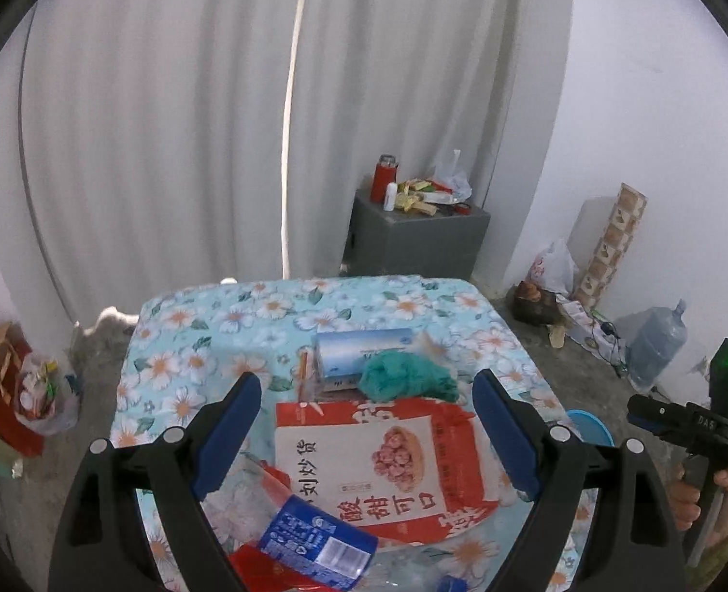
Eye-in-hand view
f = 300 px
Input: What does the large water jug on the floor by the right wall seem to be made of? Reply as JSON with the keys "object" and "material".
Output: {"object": "water jug", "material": "plastic"}
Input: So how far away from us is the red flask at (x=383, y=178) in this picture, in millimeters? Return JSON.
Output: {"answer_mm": 1059}
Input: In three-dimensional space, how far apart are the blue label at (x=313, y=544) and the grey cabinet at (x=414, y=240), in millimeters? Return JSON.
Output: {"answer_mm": 1021}
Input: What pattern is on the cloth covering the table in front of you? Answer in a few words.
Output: Flowers on a light blue background
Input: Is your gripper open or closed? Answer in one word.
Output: Open
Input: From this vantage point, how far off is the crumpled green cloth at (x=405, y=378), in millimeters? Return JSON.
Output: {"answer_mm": 286}
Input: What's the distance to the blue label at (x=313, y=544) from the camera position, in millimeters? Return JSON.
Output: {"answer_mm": 150}
